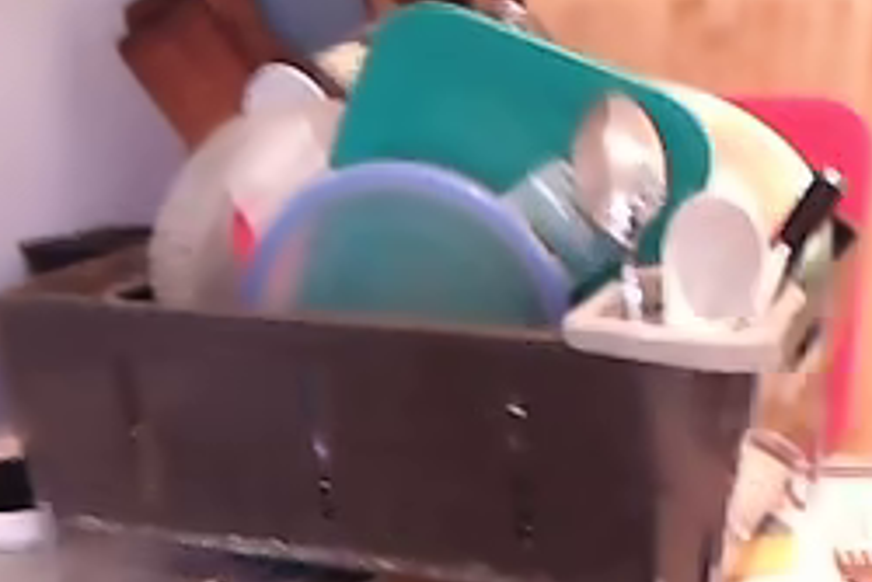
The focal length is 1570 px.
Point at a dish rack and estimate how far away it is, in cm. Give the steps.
Pixel: (490, 458)
Opposite edges: (2, 358), (724, 532)
Size in pixels = √((724 − 2)² + (532 − 358)²) = 743 px
True size ≈ 32.8 cm
Depth = focal length × true size ÷ size in pixels = 1570 × 32.8 ÷ 743 = 69.3 cm
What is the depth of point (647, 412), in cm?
60.2
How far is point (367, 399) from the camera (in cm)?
64.4
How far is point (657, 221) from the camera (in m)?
0.640
